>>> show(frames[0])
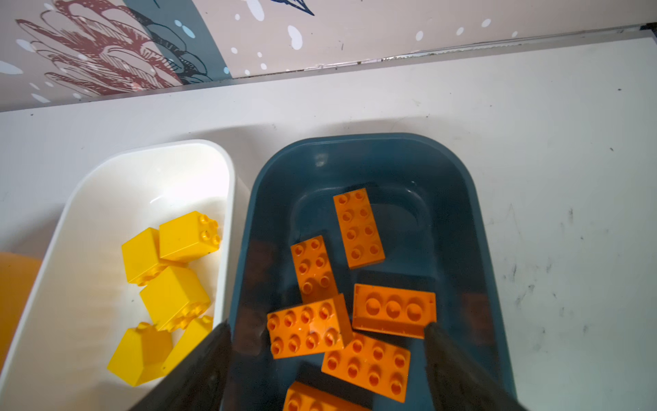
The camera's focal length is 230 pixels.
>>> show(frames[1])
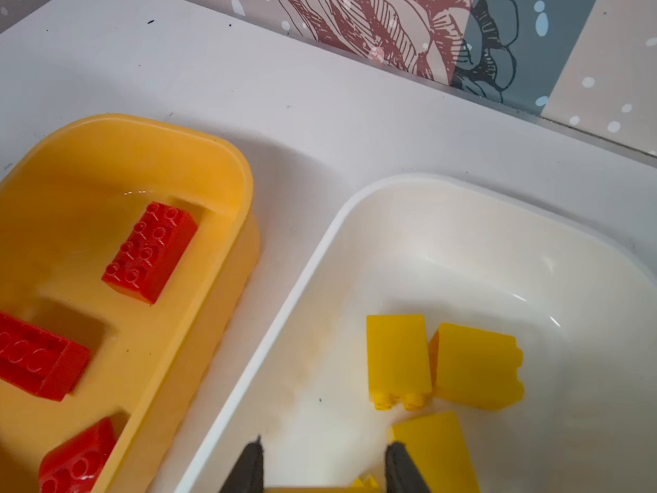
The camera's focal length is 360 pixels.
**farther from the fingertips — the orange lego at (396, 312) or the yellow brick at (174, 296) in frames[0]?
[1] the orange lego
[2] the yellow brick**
2

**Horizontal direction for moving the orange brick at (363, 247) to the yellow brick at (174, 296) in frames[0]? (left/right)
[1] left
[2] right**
1

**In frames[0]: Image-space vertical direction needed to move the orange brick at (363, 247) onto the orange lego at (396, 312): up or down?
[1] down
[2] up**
1

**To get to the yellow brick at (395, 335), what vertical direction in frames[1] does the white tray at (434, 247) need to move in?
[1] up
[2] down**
2

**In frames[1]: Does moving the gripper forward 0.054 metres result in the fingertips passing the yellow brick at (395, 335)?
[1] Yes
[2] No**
2

